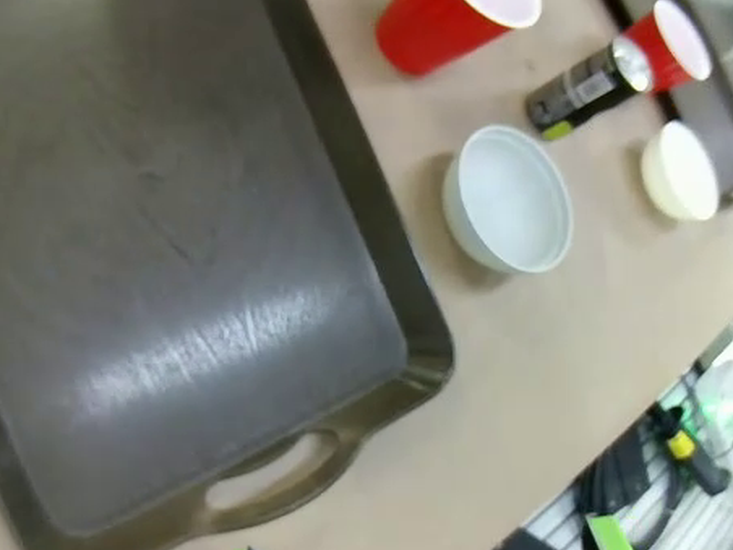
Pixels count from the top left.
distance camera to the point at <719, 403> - 34.4 in.
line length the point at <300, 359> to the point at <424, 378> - 3.3 in.
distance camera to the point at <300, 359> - 14.1 in.
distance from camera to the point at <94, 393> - 11.4 in.
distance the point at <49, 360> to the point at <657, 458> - 32.1 in.
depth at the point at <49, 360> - 11.0 in.
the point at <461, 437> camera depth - 16.7 in.
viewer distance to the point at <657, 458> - 30.6 in.
